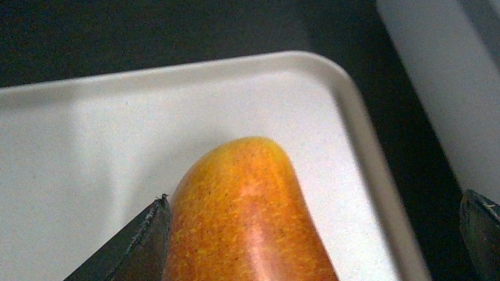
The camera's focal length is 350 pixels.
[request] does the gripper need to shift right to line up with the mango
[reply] Nope
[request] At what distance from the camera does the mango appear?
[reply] ~4.0 inches
